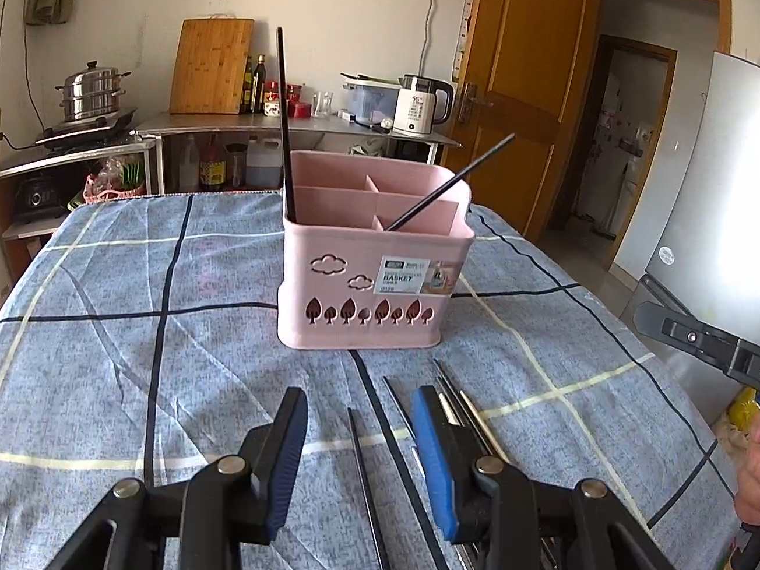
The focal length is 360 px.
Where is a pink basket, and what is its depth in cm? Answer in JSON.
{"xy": [361, 285], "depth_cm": 27.3}
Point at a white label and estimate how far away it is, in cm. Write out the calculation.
Pixel: (400, 275)
Opposite edges: (377, 274), (424, 277)
Apparent size = √((424 - 377)² + (277 - 274)²) = 47 px
Physical size ≈ 3.7 cm
Depth = focal length · physical size / apparent size = 360 · 3.7 / 47 = 28.3 cm
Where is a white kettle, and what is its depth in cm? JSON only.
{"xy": [416, 104], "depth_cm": 115.3}
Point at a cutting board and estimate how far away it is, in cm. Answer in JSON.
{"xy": [212, 46], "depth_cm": 110.3}
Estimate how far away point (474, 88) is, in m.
1.253
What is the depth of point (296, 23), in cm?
118.2
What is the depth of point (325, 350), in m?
0.296
